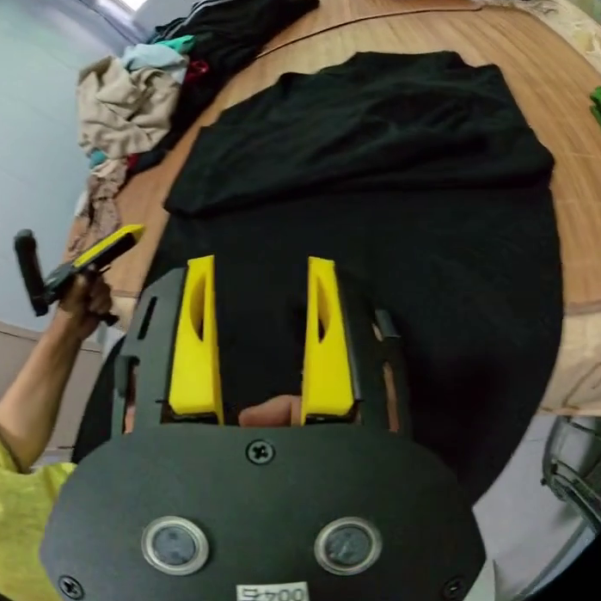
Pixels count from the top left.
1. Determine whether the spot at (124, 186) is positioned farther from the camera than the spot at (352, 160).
yes
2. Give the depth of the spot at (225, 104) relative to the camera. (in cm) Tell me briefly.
Roughly 51.3 cm.
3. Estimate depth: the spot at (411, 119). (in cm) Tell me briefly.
Maybe 24.6 cm.
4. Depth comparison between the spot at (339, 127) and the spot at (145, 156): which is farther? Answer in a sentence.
The spot at (145, 156) is the more distant one.
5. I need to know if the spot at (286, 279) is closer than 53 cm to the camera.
yes
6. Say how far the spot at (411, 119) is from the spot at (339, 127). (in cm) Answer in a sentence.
I get 10.7 cm.
